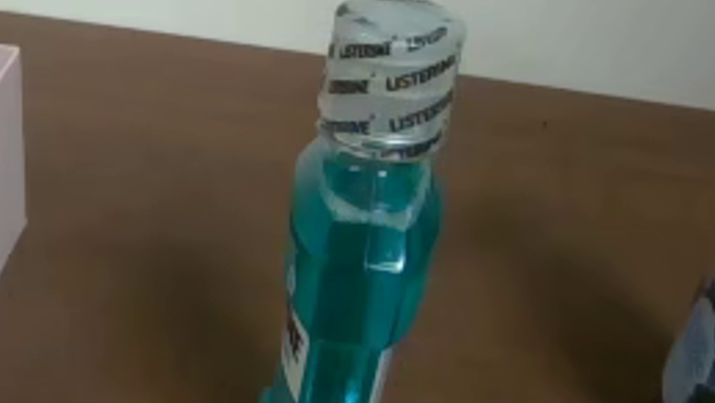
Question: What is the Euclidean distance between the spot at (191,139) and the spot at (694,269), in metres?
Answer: 0.264 metres

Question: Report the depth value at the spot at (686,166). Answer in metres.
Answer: 0.573 metres

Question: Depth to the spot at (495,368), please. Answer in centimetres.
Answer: 39.0 centimetres

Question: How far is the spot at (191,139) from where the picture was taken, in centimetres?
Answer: 50.4 centimetres

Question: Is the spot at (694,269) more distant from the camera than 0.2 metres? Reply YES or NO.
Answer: YES

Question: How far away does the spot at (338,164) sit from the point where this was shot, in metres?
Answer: 0.221 metres

